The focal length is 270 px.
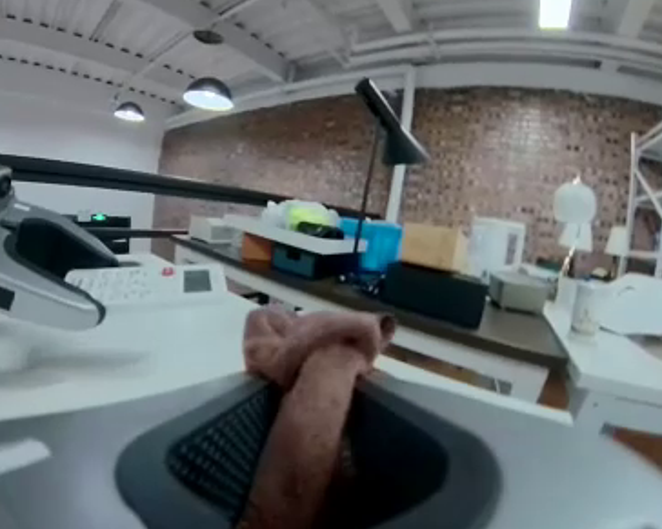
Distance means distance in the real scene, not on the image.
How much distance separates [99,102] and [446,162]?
6067 millimetres

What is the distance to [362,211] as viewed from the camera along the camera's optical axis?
2.169ft

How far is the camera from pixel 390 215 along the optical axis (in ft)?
8.693

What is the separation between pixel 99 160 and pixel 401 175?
5537 millimetres

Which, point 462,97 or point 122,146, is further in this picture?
point 122,146

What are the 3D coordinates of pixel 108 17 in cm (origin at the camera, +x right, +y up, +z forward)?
(-266.4, 296.8, 193.1)

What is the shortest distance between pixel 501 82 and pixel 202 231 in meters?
2.829

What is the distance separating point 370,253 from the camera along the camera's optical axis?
2.838ft

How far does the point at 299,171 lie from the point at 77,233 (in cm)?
338.3

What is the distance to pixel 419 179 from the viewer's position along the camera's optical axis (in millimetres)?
2591

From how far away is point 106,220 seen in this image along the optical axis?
4.767 metres

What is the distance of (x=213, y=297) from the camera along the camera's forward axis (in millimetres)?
411

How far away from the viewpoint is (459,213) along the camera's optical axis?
241.8 cm

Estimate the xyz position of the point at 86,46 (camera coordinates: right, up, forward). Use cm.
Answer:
(-343.9, 305.5, 231.5)

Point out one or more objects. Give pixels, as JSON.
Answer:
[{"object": "brown cloth", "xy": [304, 415]}]

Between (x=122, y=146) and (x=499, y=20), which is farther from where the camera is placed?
(x=122, y=146)

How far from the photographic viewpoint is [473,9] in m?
1.752

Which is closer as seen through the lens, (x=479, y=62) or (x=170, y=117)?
(x=479, y=62)
